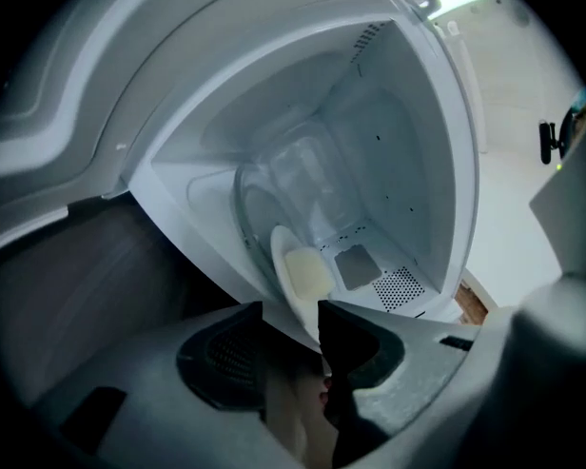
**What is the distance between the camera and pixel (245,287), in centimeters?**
11.5 centimeters

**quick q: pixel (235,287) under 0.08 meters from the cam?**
No

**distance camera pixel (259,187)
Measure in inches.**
9.2 inches

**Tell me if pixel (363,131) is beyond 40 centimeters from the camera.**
No

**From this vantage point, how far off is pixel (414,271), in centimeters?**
19.2 centimeters

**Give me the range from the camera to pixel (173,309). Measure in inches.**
3.2 inches

